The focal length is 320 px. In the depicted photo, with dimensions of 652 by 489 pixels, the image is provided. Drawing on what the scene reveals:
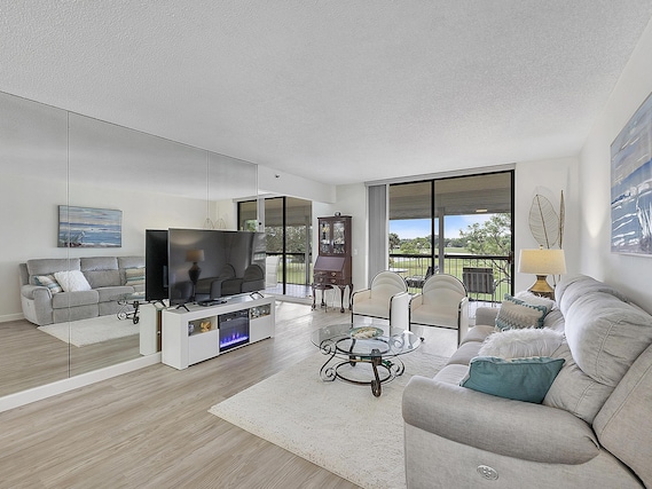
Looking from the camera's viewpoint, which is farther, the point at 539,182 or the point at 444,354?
the point at 539,182

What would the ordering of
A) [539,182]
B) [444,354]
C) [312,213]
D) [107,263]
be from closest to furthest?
[107,263]
[444,354]
[539,182]
[312,213]

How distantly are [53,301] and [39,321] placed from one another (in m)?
0.19

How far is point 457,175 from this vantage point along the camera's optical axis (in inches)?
216

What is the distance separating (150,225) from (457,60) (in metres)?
3.29

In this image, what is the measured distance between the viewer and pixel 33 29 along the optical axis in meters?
1.76

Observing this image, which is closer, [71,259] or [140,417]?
[140,417]

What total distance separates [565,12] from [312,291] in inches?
240

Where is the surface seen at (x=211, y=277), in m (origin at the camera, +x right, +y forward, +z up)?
(-1.37, 3.76, -0.39)

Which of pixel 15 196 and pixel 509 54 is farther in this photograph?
pixel 15 196

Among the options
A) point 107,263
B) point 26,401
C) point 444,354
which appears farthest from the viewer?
point 444,354

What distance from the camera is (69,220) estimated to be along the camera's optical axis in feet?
9.59

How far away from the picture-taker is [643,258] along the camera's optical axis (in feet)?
6.29

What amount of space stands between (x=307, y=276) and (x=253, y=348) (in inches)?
140

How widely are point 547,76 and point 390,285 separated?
321cm

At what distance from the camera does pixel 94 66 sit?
2.15 metres

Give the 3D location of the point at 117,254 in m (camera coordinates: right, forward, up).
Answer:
(-2.18, 3.27, -0.11)

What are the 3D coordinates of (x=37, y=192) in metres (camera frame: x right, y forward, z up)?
(-2.56, 2.74, 0.46)

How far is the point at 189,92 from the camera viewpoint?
2541mm

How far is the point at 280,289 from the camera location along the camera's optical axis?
7.59 metres

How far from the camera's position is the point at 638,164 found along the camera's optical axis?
1844 mm

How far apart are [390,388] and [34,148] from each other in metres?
3.84

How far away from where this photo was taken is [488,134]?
3647mm
